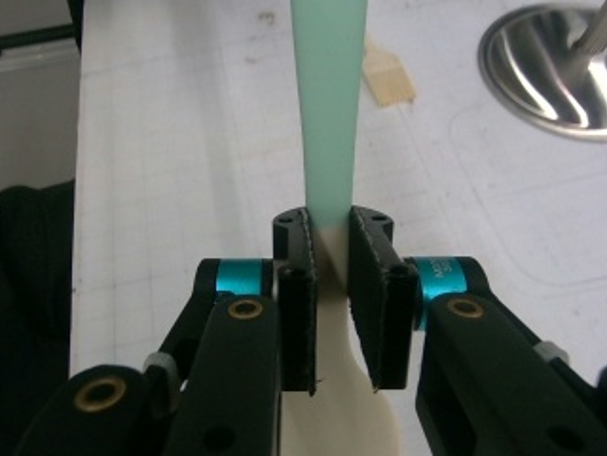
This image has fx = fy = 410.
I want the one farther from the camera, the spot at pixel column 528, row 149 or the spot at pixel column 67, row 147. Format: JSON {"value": "spot at pixel column 67, row 147"}
